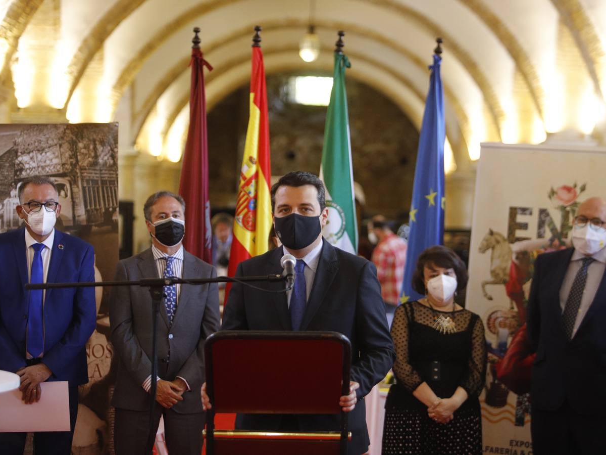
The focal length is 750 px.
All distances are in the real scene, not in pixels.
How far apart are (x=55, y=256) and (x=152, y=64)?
12.4 m

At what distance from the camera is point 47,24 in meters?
10.1

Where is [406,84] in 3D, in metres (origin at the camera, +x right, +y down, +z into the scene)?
(2.72, -3.76, 19.53)

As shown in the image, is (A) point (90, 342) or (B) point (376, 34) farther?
(B) point (376, 34)

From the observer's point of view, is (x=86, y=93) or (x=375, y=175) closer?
(x=86, y=93)

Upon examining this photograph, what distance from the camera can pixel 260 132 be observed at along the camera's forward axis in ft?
18.9

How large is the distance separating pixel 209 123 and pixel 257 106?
1789 cm

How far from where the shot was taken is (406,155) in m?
23.4

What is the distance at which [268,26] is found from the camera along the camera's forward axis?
53.6 ft

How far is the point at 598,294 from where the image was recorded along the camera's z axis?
4.16 meters

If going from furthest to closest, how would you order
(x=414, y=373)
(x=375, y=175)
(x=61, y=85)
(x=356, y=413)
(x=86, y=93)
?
(x=375, y=175), (x=86, y=93), (x=61, y=85), (x=414, y=373), (x=356, y=413)

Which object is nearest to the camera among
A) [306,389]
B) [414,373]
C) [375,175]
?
[306,389]

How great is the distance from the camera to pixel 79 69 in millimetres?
10257

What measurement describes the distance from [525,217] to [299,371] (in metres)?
3.26

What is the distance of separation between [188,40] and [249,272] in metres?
13.5

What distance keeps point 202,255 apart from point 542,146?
2.56 meters

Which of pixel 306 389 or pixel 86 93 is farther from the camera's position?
pixel 86 93

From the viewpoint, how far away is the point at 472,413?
414 cm

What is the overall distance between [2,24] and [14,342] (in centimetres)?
491

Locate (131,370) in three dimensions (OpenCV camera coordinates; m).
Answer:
(-0.86, 0.72, 3.77)

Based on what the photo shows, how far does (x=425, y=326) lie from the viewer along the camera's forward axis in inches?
165

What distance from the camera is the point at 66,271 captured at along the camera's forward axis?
13.2 feet

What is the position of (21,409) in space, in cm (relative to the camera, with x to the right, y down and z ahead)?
(-145, 94, 387)
